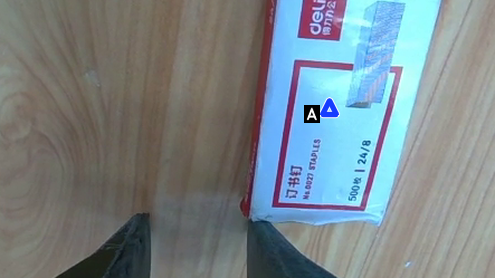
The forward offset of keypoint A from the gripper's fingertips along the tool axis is 8 mm.
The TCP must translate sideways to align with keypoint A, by 33 mm to the right.
